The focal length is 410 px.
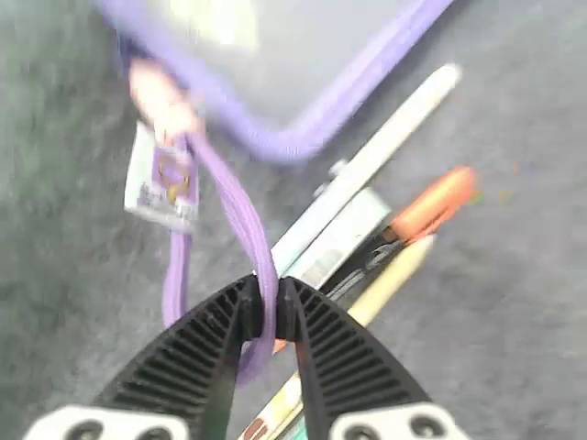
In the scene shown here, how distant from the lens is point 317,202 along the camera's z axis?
19.7 centimetres

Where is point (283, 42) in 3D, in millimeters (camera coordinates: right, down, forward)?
(-9, -85, 198)

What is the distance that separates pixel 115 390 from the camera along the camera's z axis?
0.08 metres

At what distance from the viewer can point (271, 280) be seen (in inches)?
5.01

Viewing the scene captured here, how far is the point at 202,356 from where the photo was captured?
3.71 inches

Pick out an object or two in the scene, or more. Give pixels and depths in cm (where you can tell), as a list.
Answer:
- small label tag (160,179)
- cream pencil (390,275): 20.0 cm
- orange marker (431,203): 19.8 cm
- white pen (385,137): 19.7 cm

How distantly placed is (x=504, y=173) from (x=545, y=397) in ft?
0.38

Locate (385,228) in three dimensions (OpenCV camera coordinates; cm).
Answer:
(4.0, 0.4, 20.0)

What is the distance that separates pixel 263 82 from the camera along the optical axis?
0.652 feet

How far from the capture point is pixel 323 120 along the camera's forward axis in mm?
200

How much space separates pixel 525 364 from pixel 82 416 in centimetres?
20.9

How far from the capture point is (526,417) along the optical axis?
211mm

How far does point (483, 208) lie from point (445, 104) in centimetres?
5.5

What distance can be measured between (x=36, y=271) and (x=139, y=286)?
49mm

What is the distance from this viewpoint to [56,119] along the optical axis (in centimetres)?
19.5
